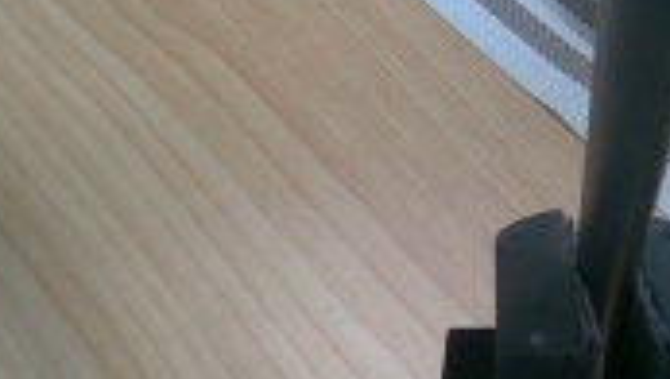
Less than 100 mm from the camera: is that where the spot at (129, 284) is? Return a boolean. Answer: False
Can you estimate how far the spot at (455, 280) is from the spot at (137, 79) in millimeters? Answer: 117
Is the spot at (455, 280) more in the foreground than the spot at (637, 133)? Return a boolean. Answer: False
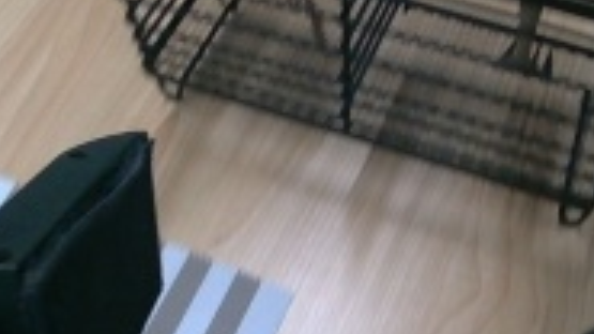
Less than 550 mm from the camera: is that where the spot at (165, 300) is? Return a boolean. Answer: True
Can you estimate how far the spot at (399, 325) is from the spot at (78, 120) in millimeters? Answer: 181
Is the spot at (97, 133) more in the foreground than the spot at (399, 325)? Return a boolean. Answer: False
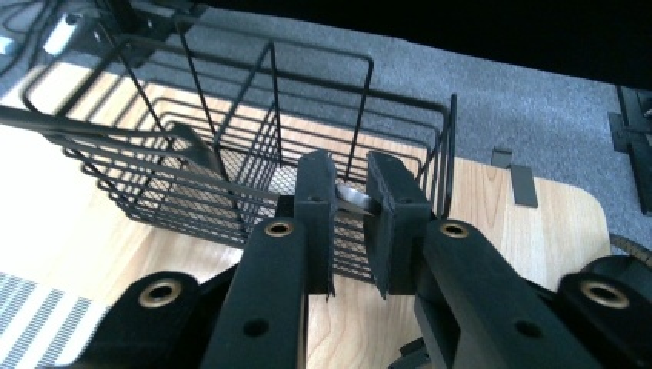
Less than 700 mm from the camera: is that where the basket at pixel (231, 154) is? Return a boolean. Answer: True
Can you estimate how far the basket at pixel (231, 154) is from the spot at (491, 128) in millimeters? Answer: 1155
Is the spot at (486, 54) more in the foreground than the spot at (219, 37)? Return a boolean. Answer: True
